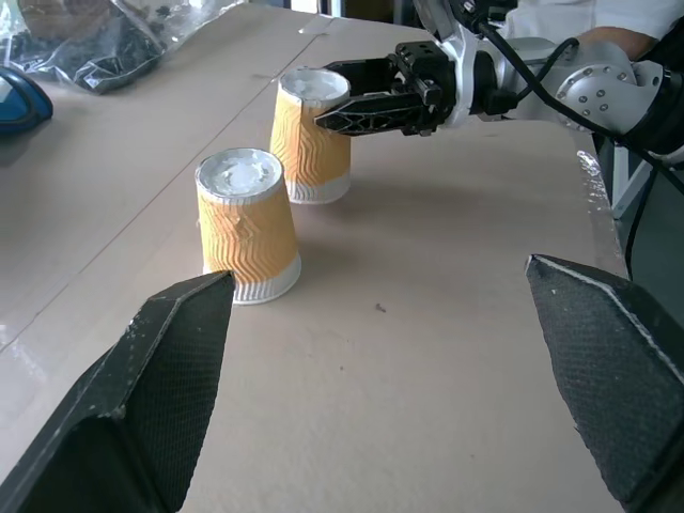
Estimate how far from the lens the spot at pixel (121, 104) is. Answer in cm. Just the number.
47.3

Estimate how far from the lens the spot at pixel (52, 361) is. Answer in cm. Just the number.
25.0

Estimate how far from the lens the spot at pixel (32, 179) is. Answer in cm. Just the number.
37.0

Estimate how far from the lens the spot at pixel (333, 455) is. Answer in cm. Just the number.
22.2

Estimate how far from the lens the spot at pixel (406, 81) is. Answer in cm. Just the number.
31.4

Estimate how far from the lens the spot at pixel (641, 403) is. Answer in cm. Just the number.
6.3

